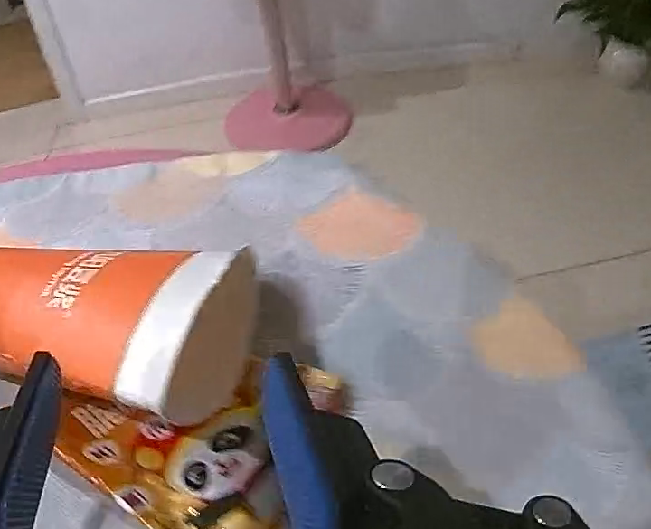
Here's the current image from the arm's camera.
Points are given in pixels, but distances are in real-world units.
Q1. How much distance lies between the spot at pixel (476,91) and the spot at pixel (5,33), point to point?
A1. 2361 mm

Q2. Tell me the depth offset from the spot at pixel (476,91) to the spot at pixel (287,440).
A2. -1584 mm

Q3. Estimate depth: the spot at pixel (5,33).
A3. 2402 mm

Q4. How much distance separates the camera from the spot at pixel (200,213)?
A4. 275 mm

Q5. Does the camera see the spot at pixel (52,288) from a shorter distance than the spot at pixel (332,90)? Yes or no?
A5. Yes

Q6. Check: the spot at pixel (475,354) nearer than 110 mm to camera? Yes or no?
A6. No

